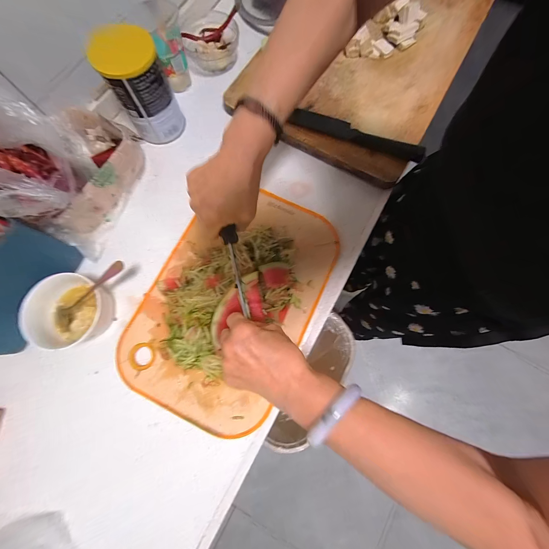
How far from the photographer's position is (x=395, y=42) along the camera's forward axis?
527 mm

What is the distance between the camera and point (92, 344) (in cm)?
40.4

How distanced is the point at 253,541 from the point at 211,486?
1004mm

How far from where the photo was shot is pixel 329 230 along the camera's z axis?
0.443 metres

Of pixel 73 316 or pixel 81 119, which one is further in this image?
pixel 81 119

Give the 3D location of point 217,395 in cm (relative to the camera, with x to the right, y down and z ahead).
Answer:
(-9.0, 19.2, 37.9)

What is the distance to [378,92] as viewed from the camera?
50.5 centimetres

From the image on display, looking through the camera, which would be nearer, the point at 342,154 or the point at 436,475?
the point at 436,475

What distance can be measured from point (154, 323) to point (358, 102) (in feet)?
1.923

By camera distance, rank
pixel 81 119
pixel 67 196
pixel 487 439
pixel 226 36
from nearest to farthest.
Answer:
pixel 67 196
pixel 81 119
pixel 226 36
pixel 487 439

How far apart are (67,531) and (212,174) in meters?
0.537

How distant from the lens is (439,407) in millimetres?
1106

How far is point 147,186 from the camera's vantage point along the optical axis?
473mm

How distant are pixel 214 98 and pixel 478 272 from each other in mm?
659

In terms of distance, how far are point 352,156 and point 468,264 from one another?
282 millimetres

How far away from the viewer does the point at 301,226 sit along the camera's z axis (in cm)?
44.6

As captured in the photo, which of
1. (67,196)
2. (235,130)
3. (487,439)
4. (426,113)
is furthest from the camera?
(487,439)

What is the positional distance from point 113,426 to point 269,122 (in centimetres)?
47.9

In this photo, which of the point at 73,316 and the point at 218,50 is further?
the point at 218,50

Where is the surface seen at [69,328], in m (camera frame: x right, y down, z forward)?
(-0.327, 0.086, 0.383)

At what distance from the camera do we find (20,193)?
0.304 meters

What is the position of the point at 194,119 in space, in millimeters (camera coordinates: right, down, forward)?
(-196, -379, 586)

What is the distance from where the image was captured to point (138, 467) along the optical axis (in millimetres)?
365
